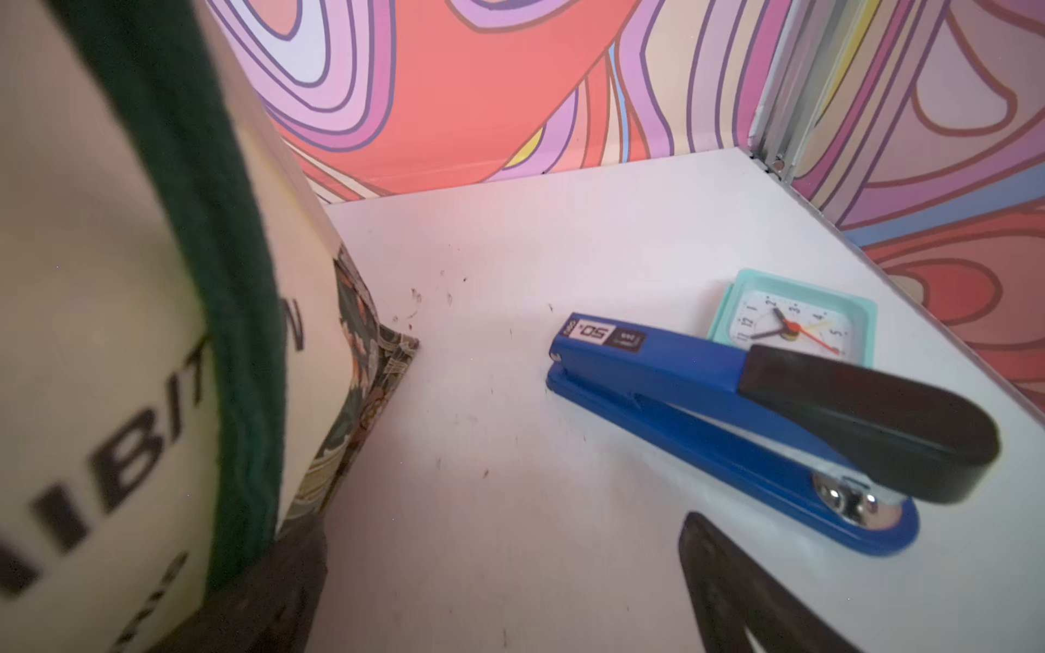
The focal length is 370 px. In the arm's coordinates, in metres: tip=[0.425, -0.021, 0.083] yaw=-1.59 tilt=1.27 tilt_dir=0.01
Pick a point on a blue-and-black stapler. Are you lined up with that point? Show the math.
Blue-and-black stapler: at (736, 406)
Spot straight below the gripper: (526, 602)
Offset right in the image ≈ 0.084 m
Offset up in the image ≈ 0.049 m
Image right, in the arm's axes = (cos(yaw), sin(yaw)) = (cos(-1.59), sin(-1.59)) = (-0.019, -1.000)
Image up, in the arm's axes = (-sin(yaw), cos(yaw)) = (1.000, -0.019)
Move = offset right * image right + offset up * image up = 0.084 * (-0.019, -1.000) + 0.049 * (1.000, -0.019) = (0.047, -0.085) m
New position = tip + move = (0.425, -0.021) + (0.047, -0.085) = (0.472, -0.106) m
Distance to move = sqrt(0.047^2 + (-0.085)^2) = 0.097 m
Lined up (within 0.02 m)? 0.097 >= 0.02, so no
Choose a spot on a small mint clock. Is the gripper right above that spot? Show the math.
Small mint clock: at (791, 316)
Spot straight below the gripper: (526, 602)
Offset right in the image ≈ 0.149 m
Offset up in the image ≈ 0.115 m
Image right, in the arm's axes = (cos(yaw), sin(yaw)) = (cos(-1.59), sin(-1.59)) = (-0.019, -1.000)
Image up, in the arm's axes = (-sin(yaw), cos(yaw)) = (1.000, -0.019)
Move = offset right * image right + offset up * image up = 0.149 * (-0.019, -1.000) + 0.115 * (1.000, -0.019) = (0.112, -0.151) m
New position = tip + move = (0.425, -0.021) + (0.112, -0.151) = (0.537, -0.172) m
Distance to move = sqrt(0.112^2 + (-0.151)^2) = 0.188 m
Lined up (within 0.02 m)? 0.188 >= 0.02, so no
